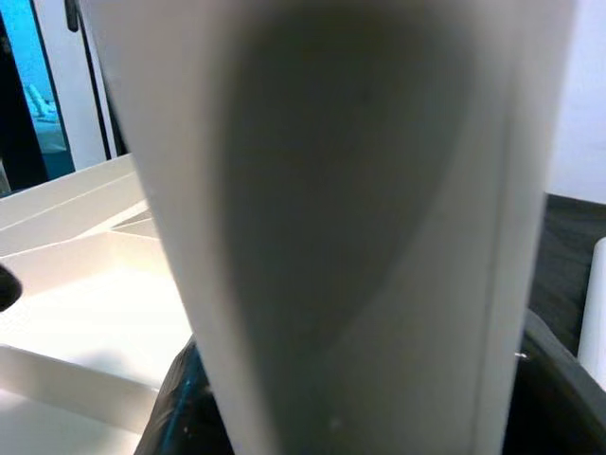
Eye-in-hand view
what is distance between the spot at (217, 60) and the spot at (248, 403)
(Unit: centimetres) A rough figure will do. ~5 centimetres.
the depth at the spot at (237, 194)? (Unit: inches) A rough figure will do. ~2 inches.
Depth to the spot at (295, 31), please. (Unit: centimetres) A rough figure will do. ~4 centimetres.
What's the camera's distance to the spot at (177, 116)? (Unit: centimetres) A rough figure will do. ~5 centimetres.
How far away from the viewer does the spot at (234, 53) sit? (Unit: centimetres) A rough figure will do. ~4 centimetres.
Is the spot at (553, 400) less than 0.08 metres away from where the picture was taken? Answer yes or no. Yes.
